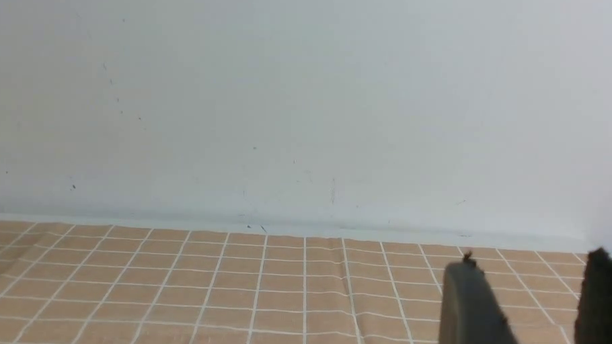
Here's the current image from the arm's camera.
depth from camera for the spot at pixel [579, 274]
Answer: 28.2 inches
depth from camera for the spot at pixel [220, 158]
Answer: 30.3 inches
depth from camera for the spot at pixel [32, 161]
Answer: 30.4 inches
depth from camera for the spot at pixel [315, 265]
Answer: 27.7 inches
